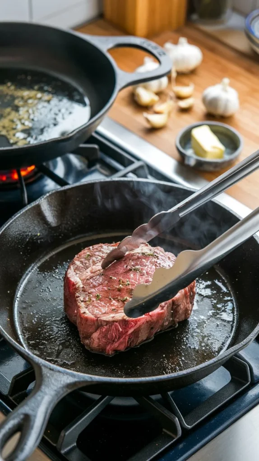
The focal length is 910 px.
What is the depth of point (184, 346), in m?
0.93
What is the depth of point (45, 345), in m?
0.93
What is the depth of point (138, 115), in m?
1.25
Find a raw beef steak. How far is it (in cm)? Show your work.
Pixel: (112, 295)
Endpoints: (64, 298), (193, 296)
Span in the image = sqrt((193 - 64)^2 + (298 - 296)^2) = 129 px
Real span ≈ 13.2 cm
Distance = focal length * real span / span in the image = 910 * 13.2 / 129 = 93.1 cm
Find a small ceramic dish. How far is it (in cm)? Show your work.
Pixel: (224, 138)
Endpoints: (177, 149), (242, 143)
Span in the image = sqrt((242 - 177)^2 + (149 - 143)^2) = 65 px
Real span ≈ 8.4 cm
Distance = focal length * real span / span in the image = 910 * 8.4 / 65 = 117.6 cm
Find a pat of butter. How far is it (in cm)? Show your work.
Pixel: (206, 142)
Endpoints: (193, 128), (220, 158)
Span in the image = sqrt((220 - 193)^2 + (158 - 128)^2) = 40 px
Real span ≈ 5.1 cm
Distance = focal length * real span / span in the image = 910 * 5.1 / 40 = 116.0 cm
